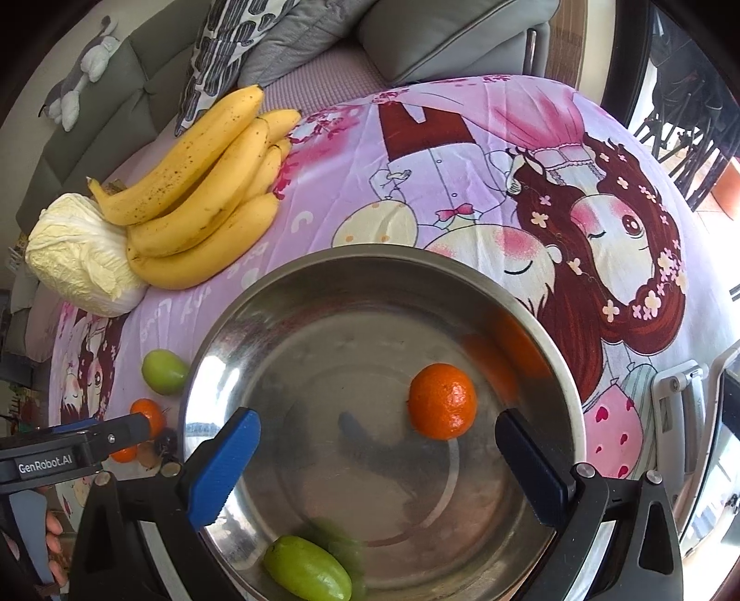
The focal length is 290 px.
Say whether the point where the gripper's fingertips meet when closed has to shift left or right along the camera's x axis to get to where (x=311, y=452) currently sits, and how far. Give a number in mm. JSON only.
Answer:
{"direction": "left", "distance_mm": 40}

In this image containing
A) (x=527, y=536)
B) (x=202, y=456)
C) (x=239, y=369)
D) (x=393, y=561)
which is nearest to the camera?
(x=202, y=456)

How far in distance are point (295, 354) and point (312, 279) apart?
2.03 inches

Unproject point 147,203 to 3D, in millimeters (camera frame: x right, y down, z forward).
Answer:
(-188, -101, 162)

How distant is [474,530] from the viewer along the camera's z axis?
12.3 cm

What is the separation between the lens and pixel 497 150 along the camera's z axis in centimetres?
19.0

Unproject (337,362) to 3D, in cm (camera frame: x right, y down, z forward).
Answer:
(-2.3, 2.2, 17.2)

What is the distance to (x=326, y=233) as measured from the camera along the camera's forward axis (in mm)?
199

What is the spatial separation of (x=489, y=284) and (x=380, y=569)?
0.582 ft

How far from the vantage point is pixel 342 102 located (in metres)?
0.281

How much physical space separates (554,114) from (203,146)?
32.6 cm

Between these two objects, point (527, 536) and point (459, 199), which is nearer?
point (527, 536)

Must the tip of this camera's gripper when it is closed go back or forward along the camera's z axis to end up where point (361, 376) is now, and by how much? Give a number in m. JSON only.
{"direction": "forward", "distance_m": 0.037}

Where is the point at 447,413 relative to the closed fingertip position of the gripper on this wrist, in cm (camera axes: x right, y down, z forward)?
(3.1, 0.3, -0.9)

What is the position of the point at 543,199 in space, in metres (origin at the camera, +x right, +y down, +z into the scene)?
(0.122, -0.093, 0.165)

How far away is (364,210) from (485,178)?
0.098 metres

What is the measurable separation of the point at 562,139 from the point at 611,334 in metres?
0.185

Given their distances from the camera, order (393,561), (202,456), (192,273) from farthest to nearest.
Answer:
1. (192,273)
2. (393,561)
3. (202,456)

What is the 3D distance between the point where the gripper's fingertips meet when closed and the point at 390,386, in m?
0.032

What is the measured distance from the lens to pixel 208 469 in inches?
2.59

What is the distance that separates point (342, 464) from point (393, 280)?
11.1 centimetres

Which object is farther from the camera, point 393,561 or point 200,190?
point 200,190

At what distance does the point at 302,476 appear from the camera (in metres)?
0.156

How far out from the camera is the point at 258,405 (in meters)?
0.176

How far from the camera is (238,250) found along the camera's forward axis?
0.715ft

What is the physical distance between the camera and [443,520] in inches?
5.12

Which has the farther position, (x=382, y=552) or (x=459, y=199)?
(x=459, y=199)
